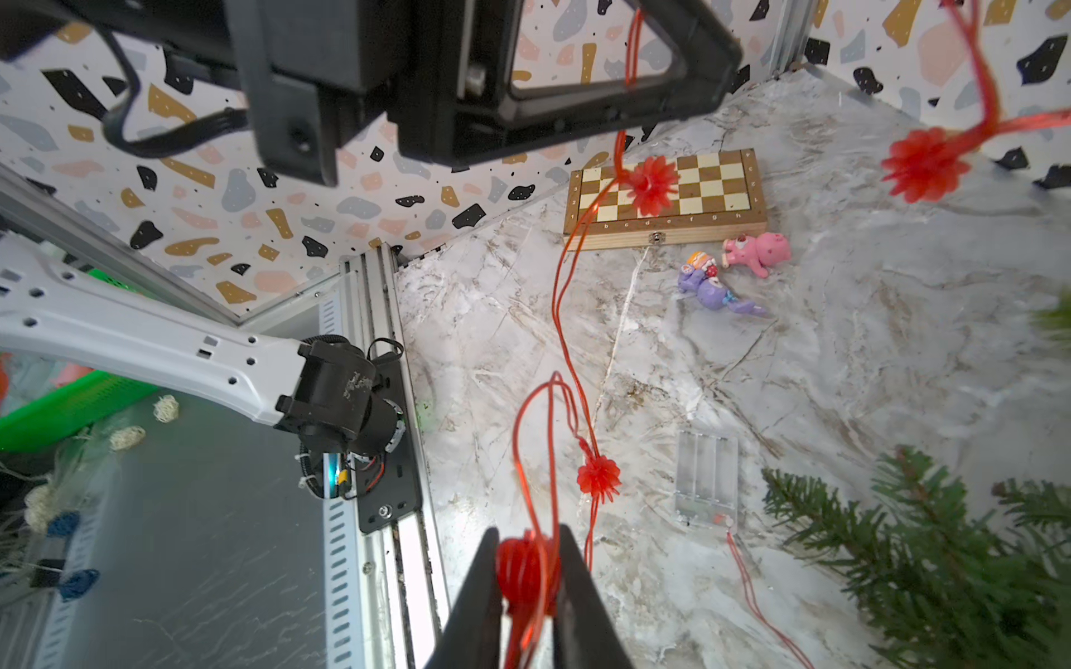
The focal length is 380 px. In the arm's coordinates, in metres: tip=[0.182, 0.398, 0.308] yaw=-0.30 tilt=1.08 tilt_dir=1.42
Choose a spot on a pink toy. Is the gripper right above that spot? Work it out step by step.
Pink toy: at (760, 252)
Spot straight below the gripper: (529, 545)
Gap right in the picture: about 0.198 m
Gap up in the picture: about 0.297 m
Picture right, in the arm's axes = (cos(yaw), sin(yaw)) = (cos(-0.30), sin(-0.30)) = (0.955, -0.296)
Picture up, in the arm's axes = (-sin(yaw), cos(yaw)) = (0.296, 0.955)
Move = gap right * picture right + gap up * picture up = 0.198 * (0.955, -0.296) + 0.297 * (0.296, 0.955) = (0.277, 0.225) m
Target = tip + move = (0.182, 0.398) + (0.277, 0.225) = (0.459, 0.623) m
Length of the move = sqrt(0.277^2 + 0.225^2) = 0.357 m
Lined up (within 0.02 m)? 0.357 >= 0.02, so no
